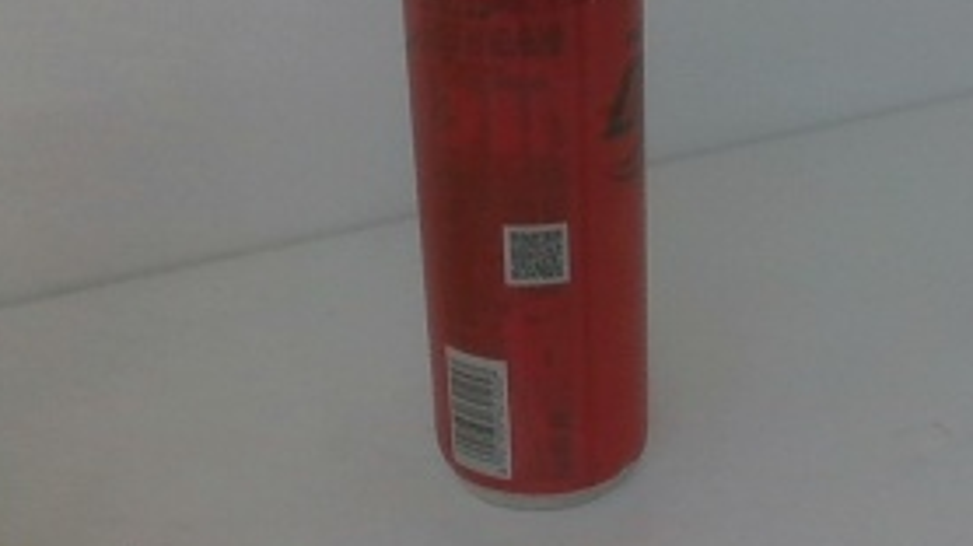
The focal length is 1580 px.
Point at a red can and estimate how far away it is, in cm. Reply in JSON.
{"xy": [526, 8], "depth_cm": 33.8}
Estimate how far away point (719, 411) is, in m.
0.450
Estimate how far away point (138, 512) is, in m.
0.419
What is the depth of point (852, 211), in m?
0.568
